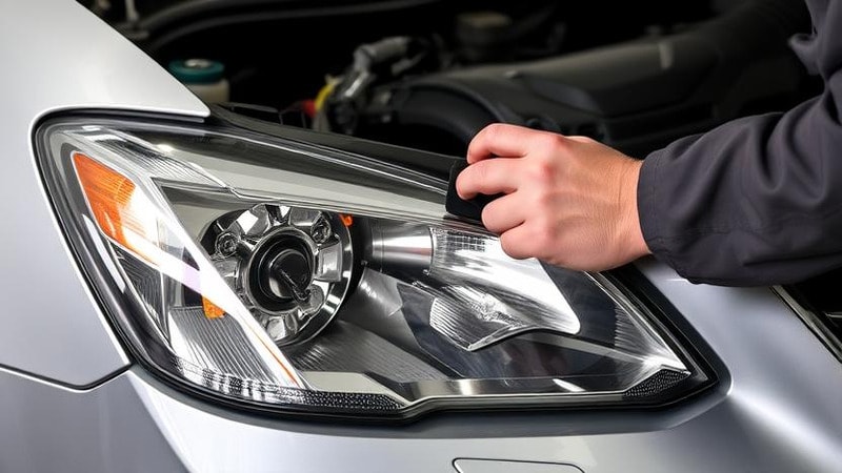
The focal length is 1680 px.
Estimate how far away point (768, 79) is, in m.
1.773
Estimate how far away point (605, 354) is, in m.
1.108
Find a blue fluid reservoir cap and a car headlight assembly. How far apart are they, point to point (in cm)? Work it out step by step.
Blue fluid reservoir cap: at (197, 70), depth ≈ 160.5 cm
Car headlight assembly: at (331, 280), depth ≈ 110.4 cm
Difference across the image ≈ 24.3 cm
Depth difference = 160.5 - 110.4 = 50.1 cm
Total distance = √(difference across the image² + depth difference²) = √(24.3² + 50.1²) = 55.7 cm
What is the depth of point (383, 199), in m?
1.082
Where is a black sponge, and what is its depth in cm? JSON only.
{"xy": [465, 204], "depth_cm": 109.3}
